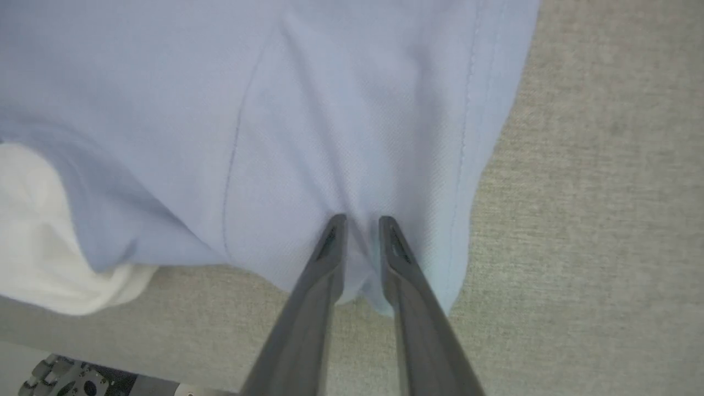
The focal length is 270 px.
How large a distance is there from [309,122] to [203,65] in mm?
52

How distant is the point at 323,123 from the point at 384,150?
26 millimetres

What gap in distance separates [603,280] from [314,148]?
0.126 m

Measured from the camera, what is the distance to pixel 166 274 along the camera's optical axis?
13.6 centimetres

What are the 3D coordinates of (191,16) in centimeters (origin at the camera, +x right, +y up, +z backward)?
(-6.7, 7.5, -10.9)

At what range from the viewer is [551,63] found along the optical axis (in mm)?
97

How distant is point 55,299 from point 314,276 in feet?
0.365

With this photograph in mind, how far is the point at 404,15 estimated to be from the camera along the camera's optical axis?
0.098 metres

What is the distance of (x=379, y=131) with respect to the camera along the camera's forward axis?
0.105 metres

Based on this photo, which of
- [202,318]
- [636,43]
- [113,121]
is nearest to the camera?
[636,43]

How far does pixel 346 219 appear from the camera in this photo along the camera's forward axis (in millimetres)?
102

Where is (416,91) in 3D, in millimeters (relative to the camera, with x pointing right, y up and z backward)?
(24, 39, -99)

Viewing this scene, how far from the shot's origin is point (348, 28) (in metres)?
0.101

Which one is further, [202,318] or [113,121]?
[202,318]

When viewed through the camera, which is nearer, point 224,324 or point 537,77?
point 537,77

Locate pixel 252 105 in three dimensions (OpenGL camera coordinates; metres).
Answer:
(-0.040, 0.037, -0.109)

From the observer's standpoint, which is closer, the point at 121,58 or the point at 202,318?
the point at 121,58

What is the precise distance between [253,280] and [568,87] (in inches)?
6.09

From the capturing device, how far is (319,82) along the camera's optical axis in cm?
10.4

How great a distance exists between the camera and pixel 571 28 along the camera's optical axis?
3.73 inches

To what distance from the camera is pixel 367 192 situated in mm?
105

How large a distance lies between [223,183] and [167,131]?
0.034 meters

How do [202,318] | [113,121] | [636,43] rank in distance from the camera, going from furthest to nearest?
[202,318] → [113,121] → [636,43]
